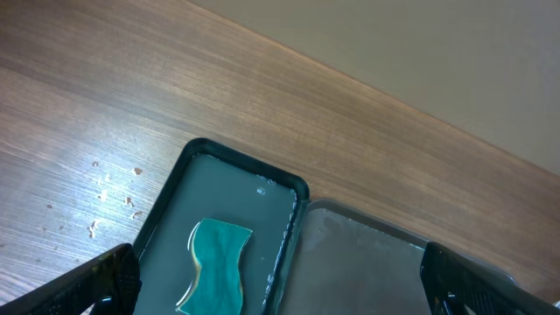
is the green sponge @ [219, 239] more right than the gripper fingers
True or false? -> false
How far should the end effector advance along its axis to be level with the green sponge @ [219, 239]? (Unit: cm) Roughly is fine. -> 21 cm
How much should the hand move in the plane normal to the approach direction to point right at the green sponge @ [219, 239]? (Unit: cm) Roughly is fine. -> 8 cm to the left / 18 cm down
